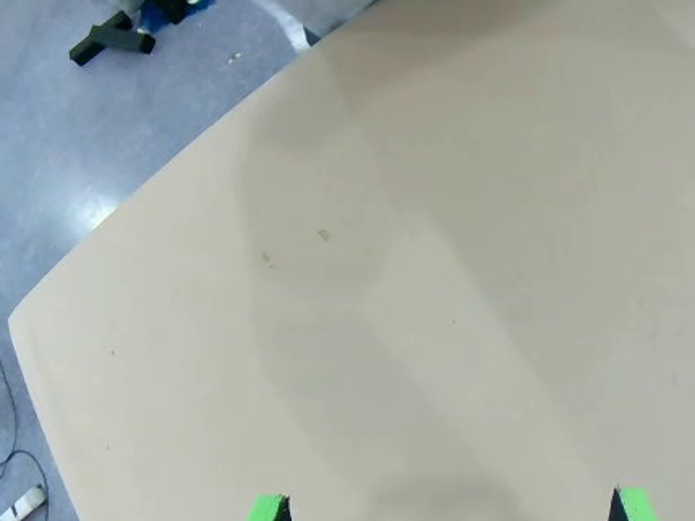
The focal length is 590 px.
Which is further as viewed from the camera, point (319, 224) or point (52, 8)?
point (52, 8)

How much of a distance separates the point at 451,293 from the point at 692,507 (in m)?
0.256

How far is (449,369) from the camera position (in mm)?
446

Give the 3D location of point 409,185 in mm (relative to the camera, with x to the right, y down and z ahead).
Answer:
(53, -66, 502)

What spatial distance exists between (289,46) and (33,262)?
1.111 metres

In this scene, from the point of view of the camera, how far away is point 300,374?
1.592 ft

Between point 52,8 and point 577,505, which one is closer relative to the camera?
point 577,505

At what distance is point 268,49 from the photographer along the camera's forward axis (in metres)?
1.714

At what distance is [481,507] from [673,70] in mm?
410

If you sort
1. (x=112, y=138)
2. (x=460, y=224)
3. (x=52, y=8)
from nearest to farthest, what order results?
(x=460, y=224)
(x=112, y=138)
(x=52, y=8)

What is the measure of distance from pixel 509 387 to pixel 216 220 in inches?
12.38

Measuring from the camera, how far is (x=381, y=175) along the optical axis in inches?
20.22

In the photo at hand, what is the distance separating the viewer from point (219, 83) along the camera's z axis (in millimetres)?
1732

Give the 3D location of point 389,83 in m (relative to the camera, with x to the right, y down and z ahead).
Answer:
(0.040, -0.169, 0.539)

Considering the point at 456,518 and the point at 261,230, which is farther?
the point at 261,230

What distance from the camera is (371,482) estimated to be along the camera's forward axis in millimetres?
439

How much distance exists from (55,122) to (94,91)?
0.653ft

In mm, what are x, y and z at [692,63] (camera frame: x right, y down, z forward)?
(310, -185, 447)

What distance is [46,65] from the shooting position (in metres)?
2.106

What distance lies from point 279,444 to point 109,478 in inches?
7.68

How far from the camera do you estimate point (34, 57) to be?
215.8 centimetres

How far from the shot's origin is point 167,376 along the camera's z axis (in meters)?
0.529

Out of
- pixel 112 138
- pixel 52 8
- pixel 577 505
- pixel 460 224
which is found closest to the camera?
pixel 577 505
